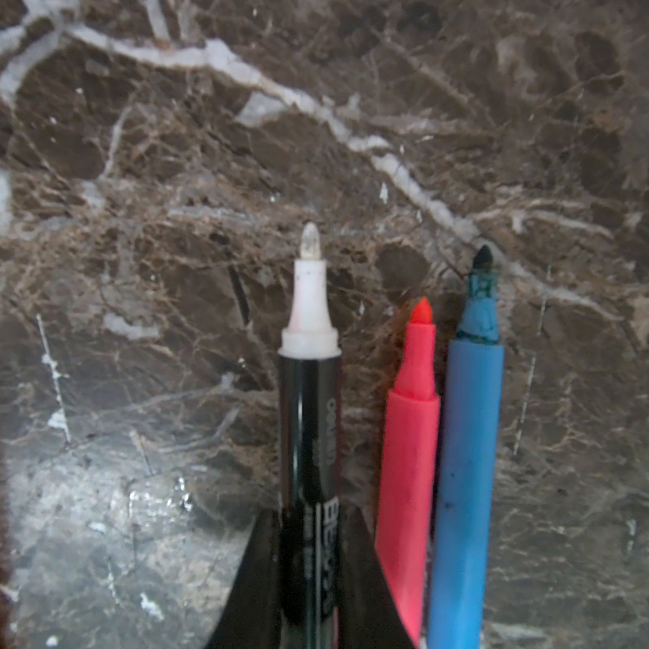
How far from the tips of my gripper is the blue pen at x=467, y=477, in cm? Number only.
4.6
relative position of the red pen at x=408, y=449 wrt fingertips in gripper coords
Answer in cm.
2.7 to the right; 1.4 up; 1.3 forward
